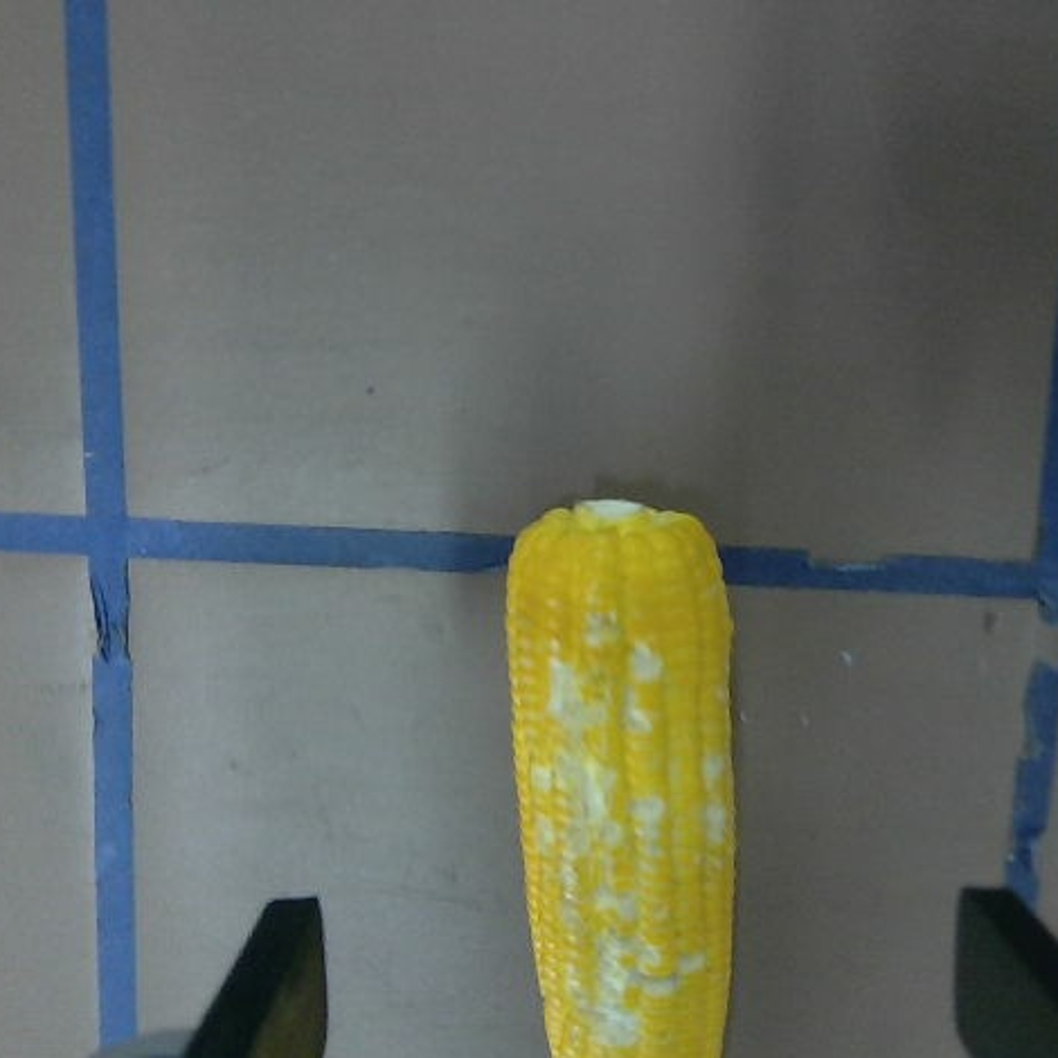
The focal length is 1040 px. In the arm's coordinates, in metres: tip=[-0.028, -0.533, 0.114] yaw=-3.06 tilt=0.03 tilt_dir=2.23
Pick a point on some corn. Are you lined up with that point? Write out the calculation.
Corn: pixel (617, 613)
Going straight down, the gripper lands at: (607, 777)
Error right in the image ≈ 0.003 m
Error up in the image ≈ 0.035 m
Image right, in the arm's axes = (cos(yaw), sin(yaw)) = (cos(-3.06), sin(-3.06)) = (-0.997, -0.082)
Image up, in the arm's axes = (-sin(yaw), cos(yaw)) = (0.082, -0.997)
Move = error right × image right + error up × image up = 0.003 × (-0.997, -0.082) + 0.035 × (0.082, -0.997) = (0.000, -0.035) m
Goal = tip + move = (-0.028, -0.533) + (0.000, -0.035) = (-0.028, -0.568) m
Length of the move = √(0.000² + (-0.035)²) = 0.035 m
Lined up (within 0.02 m)? 0.035 ≥ 0.02, so no
